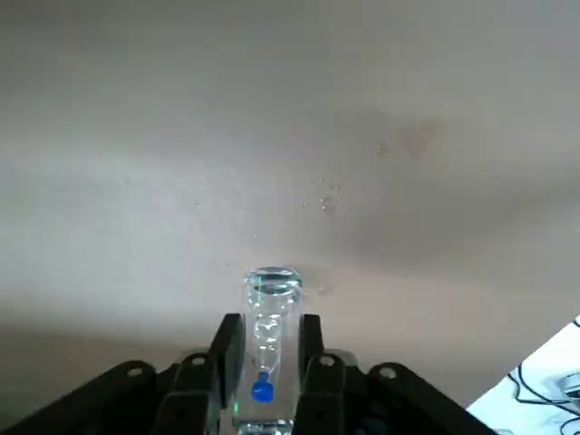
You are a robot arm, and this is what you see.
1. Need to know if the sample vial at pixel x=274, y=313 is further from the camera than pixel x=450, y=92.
no
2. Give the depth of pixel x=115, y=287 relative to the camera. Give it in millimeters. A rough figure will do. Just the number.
415
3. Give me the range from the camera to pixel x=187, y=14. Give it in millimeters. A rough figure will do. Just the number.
225
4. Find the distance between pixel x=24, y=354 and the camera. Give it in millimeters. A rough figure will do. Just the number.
531
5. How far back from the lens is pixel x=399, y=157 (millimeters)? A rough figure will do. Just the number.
290
